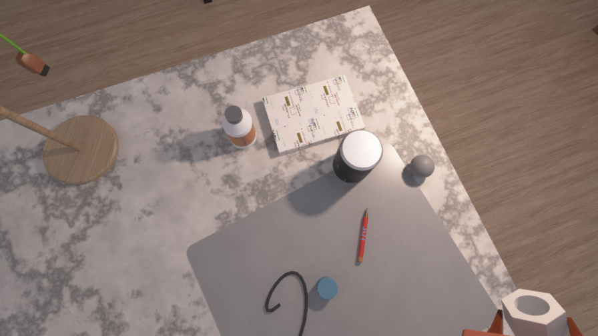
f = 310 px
I'd like the distance from the camera to the plug at x=32, y=63. In centimeters, please. Don't use digits.
Thirty-nine centimetres

i need the depth for the cylinder at x=326, y=288
In centimeters, please. Don't use digits.
Fifty-five centimetres

For this image, determine the depth of the book at x=312, y=115. In centimeters, please. Don't use digits.
Sixty-four centimetres

What's farther from the viewpoint: the bottle at x=239, y=127 or the point at x=334, y=109?
The point at x=334, y=109

How much distance separates the camera from the point at x=239, y=127 (centimeters)? Don't use digits.
Fifty-six centimetres

